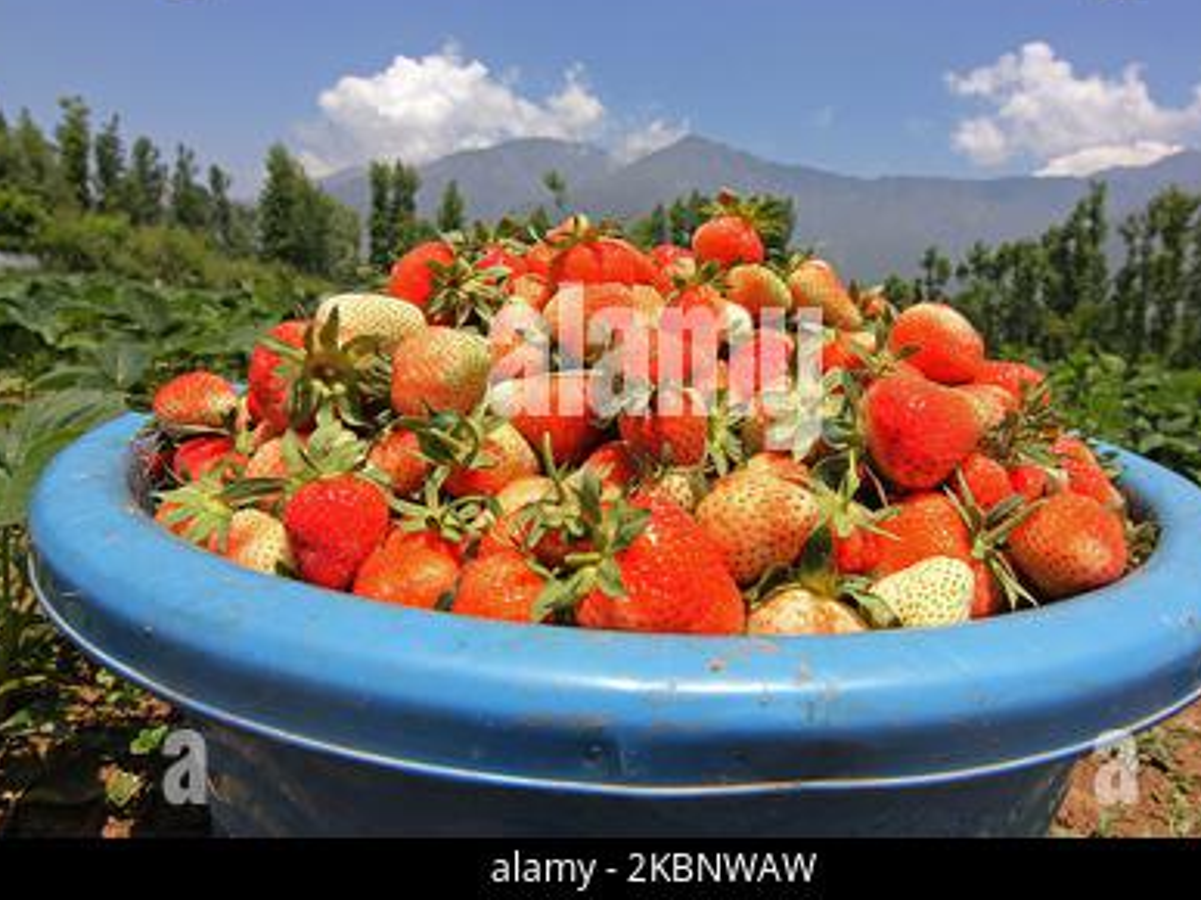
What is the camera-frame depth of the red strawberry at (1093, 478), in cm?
26.5
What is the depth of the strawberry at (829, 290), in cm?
32.4
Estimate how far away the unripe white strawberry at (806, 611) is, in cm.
18.7
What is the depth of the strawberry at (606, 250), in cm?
30.2
